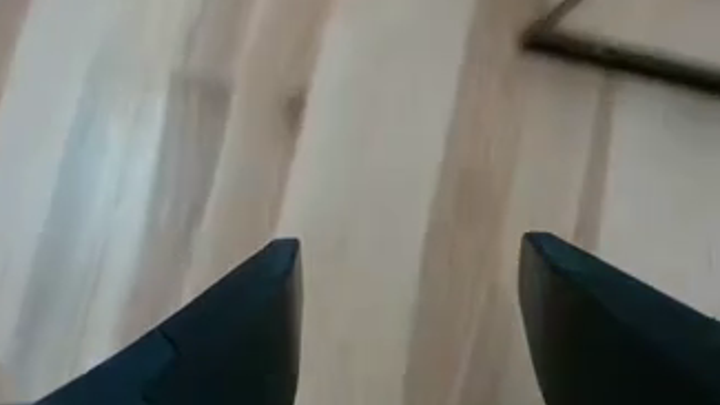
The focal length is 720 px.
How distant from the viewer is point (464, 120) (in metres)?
0.445

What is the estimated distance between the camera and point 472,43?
1.470ft

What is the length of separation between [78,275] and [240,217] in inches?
3.83

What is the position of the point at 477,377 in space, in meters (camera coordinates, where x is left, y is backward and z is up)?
(-0.069, -0.438, -0.103)

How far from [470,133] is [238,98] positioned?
14.4 cm

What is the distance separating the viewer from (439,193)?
0.441m

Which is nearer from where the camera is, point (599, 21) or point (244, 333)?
point (244, 333)

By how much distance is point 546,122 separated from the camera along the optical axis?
1.482 feet

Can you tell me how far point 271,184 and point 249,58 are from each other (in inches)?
3.07

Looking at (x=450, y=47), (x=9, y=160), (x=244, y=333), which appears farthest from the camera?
(x=450, y=47)

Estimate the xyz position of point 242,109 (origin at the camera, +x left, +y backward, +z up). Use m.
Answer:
(0.071, -0.428, 0.056)

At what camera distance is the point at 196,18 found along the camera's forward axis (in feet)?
1.400

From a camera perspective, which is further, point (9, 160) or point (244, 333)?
point (9, 160)

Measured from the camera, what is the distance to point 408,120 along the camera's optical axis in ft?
1.445

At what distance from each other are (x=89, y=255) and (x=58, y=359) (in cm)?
6.0

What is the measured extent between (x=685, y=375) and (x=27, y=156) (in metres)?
0.412

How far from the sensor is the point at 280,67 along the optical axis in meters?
0.432

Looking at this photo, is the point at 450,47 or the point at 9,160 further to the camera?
the point at 450,47

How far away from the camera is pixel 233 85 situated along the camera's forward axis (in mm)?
428

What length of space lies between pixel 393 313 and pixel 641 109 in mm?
206

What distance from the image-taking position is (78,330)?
1.344 ft

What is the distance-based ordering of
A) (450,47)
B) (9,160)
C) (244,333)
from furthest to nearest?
(450,47)
(9,160)
(244,333)

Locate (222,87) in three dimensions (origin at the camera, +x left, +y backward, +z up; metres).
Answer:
(0.083, -0.427, 0.070)
